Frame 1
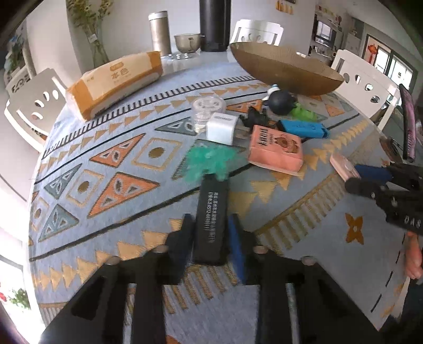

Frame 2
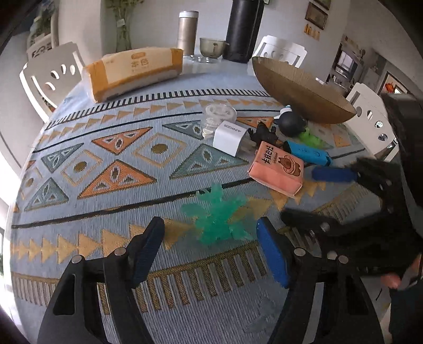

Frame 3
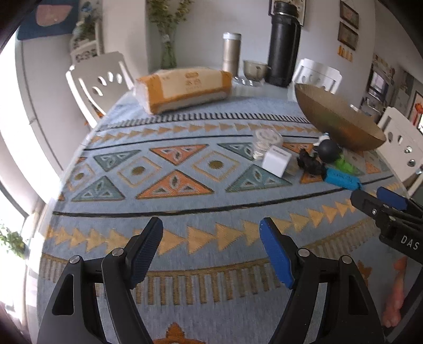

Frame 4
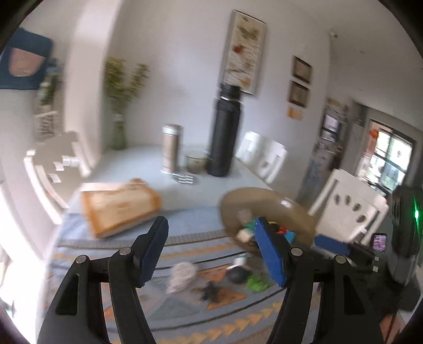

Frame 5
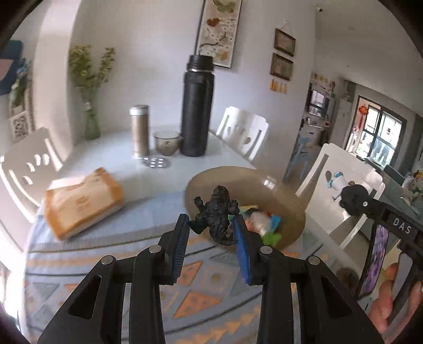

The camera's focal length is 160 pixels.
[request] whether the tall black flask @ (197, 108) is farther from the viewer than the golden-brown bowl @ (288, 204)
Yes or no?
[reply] yes
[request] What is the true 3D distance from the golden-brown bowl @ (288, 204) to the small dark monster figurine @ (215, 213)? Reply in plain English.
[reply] Looks like 302 millimeters.
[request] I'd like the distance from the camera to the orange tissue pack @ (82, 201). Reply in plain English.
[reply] About 251 millimeters from the camera.
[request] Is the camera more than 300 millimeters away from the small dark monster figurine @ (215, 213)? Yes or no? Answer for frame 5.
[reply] no
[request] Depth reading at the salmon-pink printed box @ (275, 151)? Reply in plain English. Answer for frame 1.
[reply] The salmon-pink printed box @ (275, 151) sits about 145 millimeters away.
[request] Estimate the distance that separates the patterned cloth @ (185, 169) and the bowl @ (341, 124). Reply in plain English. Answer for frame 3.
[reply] I'd say 264 millimeters.
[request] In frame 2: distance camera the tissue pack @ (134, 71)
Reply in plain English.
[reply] 224 millimeters from the camera.
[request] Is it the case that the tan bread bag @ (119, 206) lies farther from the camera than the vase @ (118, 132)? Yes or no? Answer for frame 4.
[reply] no
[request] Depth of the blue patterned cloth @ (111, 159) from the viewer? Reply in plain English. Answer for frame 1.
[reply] 168 millimeters from the camera.
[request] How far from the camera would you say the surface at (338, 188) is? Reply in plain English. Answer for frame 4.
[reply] The camera is 612 millimeters from the surface at (338, 188).
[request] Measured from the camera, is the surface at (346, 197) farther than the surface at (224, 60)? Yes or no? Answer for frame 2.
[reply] no
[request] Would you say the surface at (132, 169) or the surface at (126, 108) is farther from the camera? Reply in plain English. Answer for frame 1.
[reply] The surface at (126, 108), it's more distant.
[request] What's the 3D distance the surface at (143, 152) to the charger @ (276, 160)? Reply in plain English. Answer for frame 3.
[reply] About 177 millimeters apart.
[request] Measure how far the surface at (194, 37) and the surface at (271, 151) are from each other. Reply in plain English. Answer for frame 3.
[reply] roughly 901 millimeters
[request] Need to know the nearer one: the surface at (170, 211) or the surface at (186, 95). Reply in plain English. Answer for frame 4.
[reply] The surface at (170, 211), I think.
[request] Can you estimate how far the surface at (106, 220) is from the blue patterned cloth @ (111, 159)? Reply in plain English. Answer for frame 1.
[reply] About 78 millimeters.
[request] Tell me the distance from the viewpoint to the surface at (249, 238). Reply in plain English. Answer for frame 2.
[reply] I'd estimate 122 millimeters.
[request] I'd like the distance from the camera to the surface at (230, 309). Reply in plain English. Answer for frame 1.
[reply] About 87 millimeters from the camera.
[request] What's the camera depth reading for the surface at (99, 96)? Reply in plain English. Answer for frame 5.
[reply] Around 651 millimeters.
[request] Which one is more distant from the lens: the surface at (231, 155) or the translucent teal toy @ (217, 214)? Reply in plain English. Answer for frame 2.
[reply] That's the surface at (231, 155).
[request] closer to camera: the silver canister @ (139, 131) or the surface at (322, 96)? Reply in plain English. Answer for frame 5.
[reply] That's the silver canister @ (139, 131).
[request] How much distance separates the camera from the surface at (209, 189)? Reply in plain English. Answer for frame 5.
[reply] It's 395 millimeters away.
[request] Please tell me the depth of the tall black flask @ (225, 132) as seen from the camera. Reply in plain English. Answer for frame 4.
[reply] Maybe 600 millimeters.
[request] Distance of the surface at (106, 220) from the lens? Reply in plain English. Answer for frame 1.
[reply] Its depth is about 125 millimeters.
